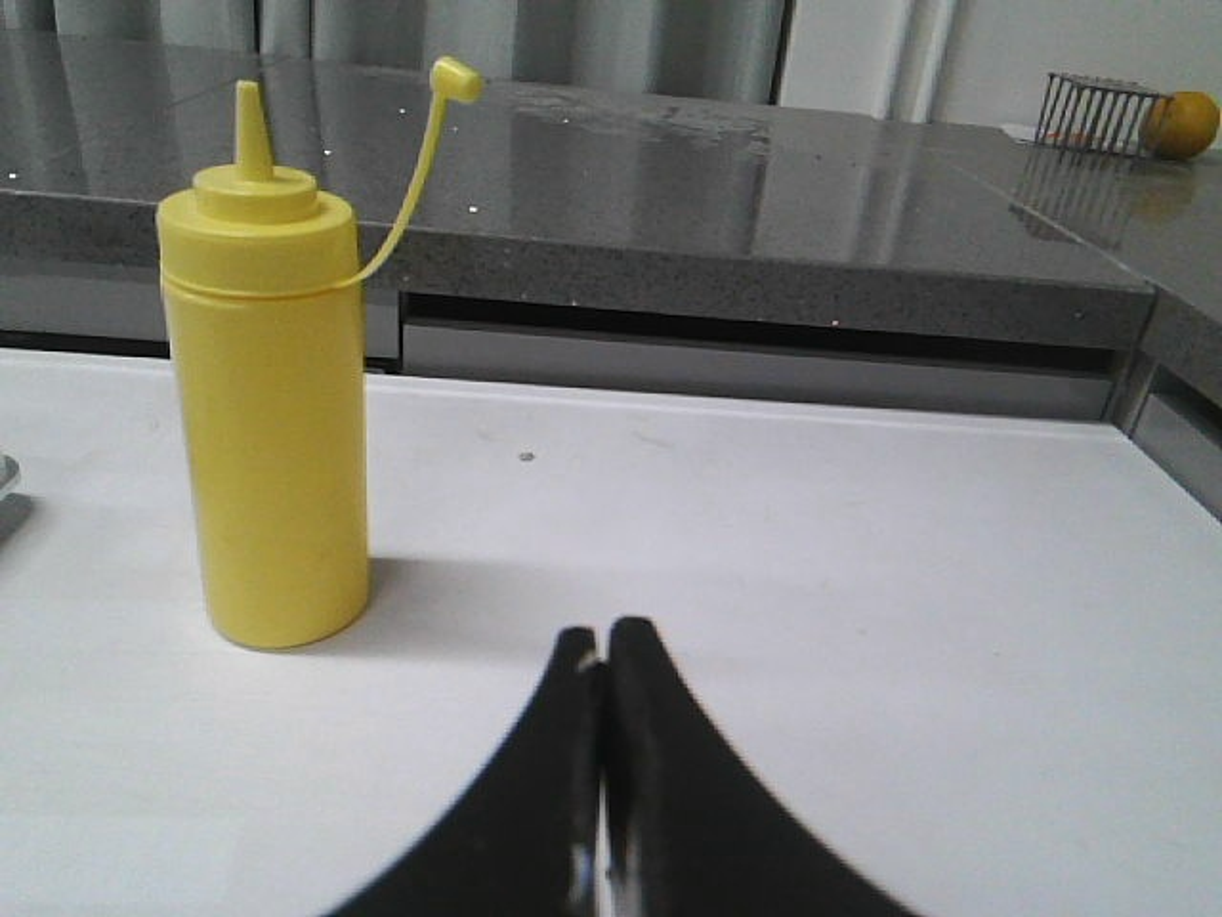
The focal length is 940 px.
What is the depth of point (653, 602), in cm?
41.1
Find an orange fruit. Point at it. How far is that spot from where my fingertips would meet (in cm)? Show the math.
Where the fingertips would meet: pixel (629, 694), depth: about 11.7 cm
Orange fruit: pixel (1182, 125), depth: about 98.8 cm
Forward = object depth - fingertip depth = 98.8 - 11.7 = 87.1 cm
Right of the fingertips: about 59.9 cm
Down from the fingertips: about -35.6 cm
Total distance = sqrt(forward^2 + right^2 + down^2) = sqrt(87.1^2 + 59.9^2 + (-35.6)^2) = 111.5 cm
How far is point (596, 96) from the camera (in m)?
1.041
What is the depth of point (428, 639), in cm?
37.7
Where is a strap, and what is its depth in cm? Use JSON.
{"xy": [455, 79], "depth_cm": 26.1}
